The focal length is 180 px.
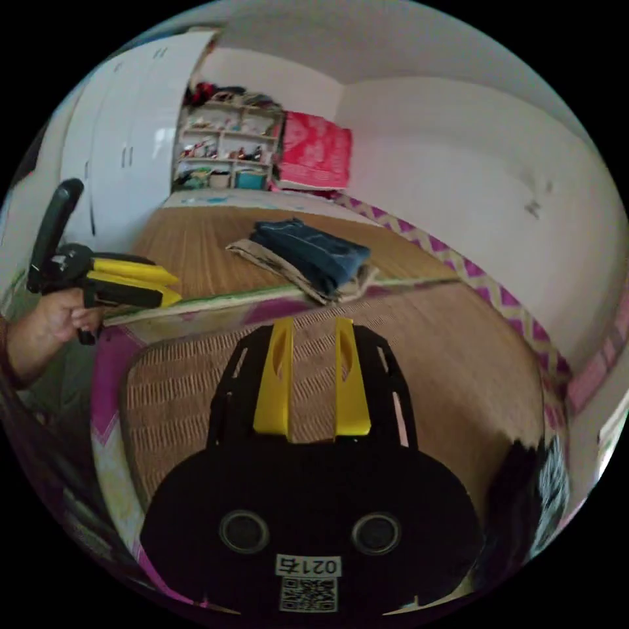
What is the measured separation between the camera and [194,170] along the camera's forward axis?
1561mm

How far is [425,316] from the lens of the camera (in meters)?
0.63

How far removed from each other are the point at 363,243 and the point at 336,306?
2.426 ft

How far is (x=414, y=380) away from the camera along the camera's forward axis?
40.0 centimetres

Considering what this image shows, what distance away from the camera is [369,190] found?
1.85 m

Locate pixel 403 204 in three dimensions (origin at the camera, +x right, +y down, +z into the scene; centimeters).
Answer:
(93.8, -120.6, 160.1)

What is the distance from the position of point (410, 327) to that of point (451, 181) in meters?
1.71

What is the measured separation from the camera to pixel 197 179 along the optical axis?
5.103ft

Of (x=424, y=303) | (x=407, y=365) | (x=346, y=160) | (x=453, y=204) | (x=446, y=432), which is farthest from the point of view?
(x=346, y=160)

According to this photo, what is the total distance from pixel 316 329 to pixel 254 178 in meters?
2.52

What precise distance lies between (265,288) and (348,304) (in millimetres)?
243

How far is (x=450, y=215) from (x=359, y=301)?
1592mm

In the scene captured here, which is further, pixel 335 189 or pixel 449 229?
pixel 335 189

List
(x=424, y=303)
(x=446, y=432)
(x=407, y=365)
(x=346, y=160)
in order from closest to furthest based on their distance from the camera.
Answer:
1. (x=446, y=432)
2. (x=407, y=365)
3. (x=424, y=303)
4. (x=346, y=160)

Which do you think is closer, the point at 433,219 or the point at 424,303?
the point at 424,303

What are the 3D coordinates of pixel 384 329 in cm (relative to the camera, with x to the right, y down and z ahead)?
(19.8, 3.0, 50.8)

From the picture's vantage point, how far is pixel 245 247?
1.877ft

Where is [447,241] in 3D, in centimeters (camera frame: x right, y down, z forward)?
(123.2, -72.0, 137.8)

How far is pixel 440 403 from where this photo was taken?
0.36 metres

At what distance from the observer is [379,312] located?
561mm

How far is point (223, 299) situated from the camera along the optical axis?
41.8 centimetres

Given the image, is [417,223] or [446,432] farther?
[417,223]

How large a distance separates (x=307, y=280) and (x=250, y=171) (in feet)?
7.90
